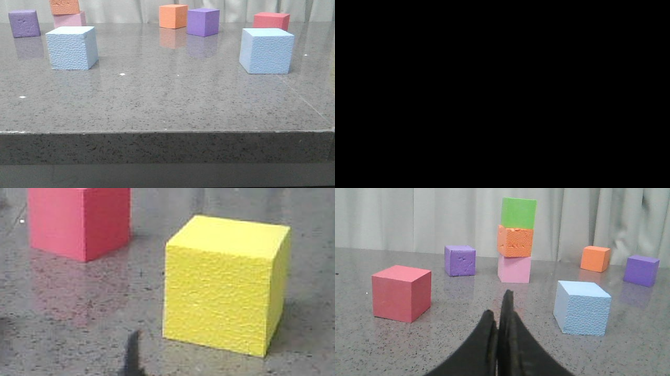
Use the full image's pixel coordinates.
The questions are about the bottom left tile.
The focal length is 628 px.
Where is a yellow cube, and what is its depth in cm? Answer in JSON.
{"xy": [225, 284], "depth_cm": 34.7}
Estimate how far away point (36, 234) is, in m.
0.519
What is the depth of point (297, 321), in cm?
39.4
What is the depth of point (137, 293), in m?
0.436
